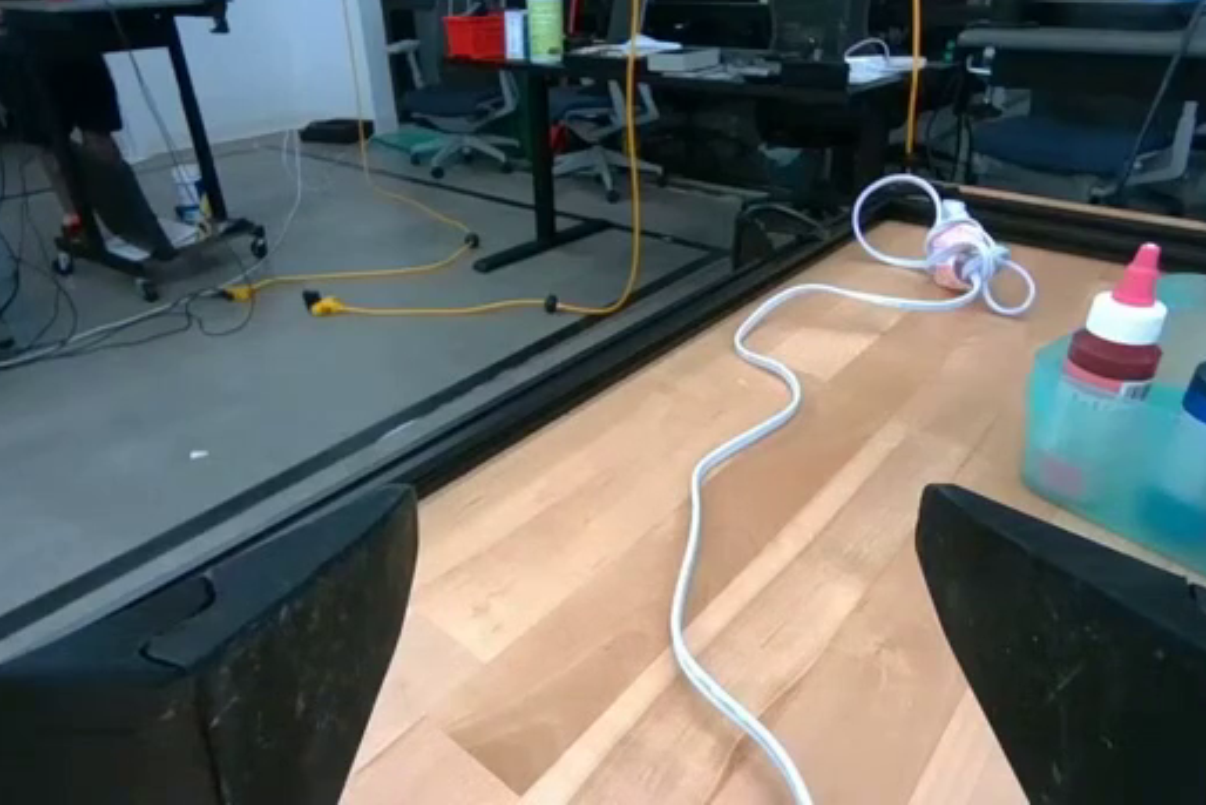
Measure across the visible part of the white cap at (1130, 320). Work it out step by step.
True size ≈ 2.9 cm
Edge pixels: (1090, 313), (1162, 326)
Apparent size = √((1162 − 1090)² + (326 − 313)²) = 73 px
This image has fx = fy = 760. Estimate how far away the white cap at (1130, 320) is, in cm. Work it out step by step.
Depth = focal length × true size ÷ apparent size = 760 × 2.9 ÷ 73 = 30.2 cm
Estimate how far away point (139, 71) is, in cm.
345.6
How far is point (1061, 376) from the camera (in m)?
0.334
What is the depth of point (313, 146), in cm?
463.8
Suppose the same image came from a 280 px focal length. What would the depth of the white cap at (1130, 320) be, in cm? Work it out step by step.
Depth = focal length × true size ÷ apparent size = 280 × 2.9 ÷ 73 = 11.1 cm
